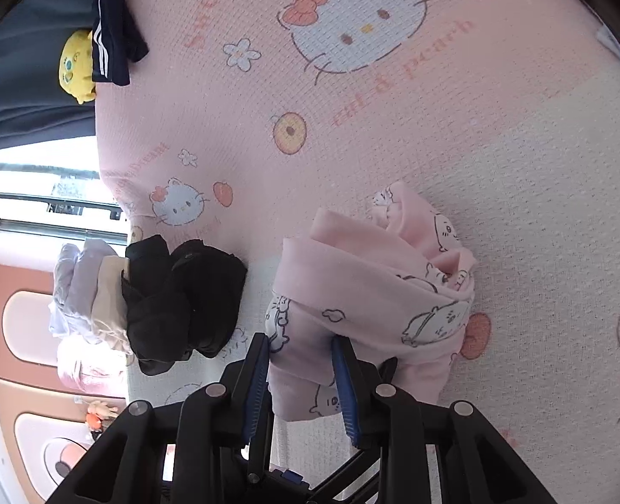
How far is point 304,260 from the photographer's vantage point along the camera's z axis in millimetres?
112

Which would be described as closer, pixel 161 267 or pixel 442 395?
pixel 442 395

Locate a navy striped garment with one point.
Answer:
[116,32]

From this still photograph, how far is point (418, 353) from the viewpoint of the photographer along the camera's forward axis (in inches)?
4.92

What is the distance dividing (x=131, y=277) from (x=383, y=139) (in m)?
0.440

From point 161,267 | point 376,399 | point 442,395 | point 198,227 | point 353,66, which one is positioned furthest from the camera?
point 198,227

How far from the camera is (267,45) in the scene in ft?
0.846

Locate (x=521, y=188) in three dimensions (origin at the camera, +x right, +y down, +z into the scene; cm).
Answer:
(14.7, -4.7, 13.5)

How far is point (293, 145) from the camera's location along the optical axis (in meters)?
0.356

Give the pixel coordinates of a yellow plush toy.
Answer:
(76,66)

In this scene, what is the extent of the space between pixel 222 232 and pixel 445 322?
0.542 metres

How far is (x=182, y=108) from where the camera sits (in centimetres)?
37.7

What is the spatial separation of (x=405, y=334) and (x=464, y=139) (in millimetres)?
164

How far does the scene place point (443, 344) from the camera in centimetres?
12.9

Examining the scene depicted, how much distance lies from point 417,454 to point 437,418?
0.021m

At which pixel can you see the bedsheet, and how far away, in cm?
(388,126), 24.1 cm

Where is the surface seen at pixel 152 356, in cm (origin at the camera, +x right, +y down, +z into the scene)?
(-26.3, 17.2, 35.7)

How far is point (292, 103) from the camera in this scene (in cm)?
31.7

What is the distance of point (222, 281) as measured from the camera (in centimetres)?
43.9

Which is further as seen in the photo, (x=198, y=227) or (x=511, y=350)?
(x=198, y=227)
